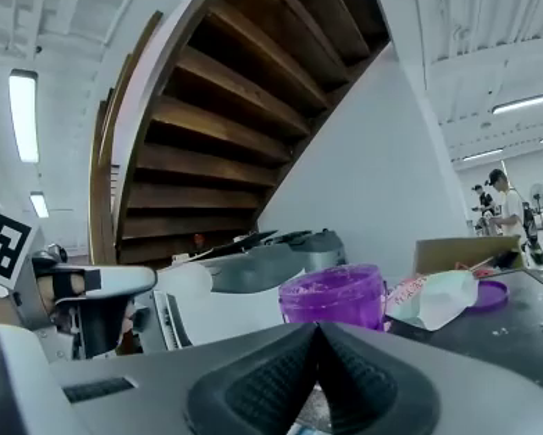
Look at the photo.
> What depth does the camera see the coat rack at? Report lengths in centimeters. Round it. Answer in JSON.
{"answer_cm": null}
> Camera distance of the purple tub? Report lengths in centimeters. Round it. Answer in JSON.
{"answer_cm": 24}
> quick q: the surface at [394, 122] under 80 cm from the cam? Answer in JSON.
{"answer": false}
> Does the surface at [313, 279] lie beyond 30 cm of the camera? Answer in JSON.
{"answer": true}
